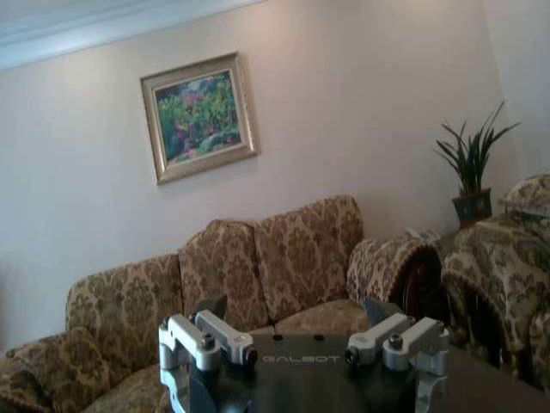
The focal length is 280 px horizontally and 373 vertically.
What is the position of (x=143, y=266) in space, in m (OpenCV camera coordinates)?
(-0.896, 0.278, 1.864)

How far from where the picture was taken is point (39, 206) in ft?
6.860

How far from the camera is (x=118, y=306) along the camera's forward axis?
70.01 inches

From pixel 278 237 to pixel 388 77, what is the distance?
4.612ft

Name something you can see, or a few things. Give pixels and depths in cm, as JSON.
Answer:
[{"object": "table", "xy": [491, 387], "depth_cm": 57.9}]

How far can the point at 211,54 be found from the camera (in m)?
2.250

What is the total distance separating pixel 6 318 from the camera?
79.85 inches

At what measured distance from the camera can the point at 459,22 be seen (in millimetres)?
2375

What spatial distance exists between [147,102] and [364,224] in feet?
6.105

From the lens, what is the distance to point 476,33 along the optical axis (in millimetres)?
2376

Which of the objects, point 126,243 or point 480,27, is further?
point 480,27

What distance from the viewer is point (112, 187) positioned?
2136 mm

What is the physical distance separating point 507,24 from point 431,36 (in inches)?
21.83

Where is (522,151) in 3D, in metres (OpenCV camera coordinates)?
(2.071, -0.379, 2.343)

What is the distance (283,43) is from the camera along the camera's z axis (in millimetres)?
2295

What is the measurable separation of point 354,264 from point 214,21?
1.807 meters
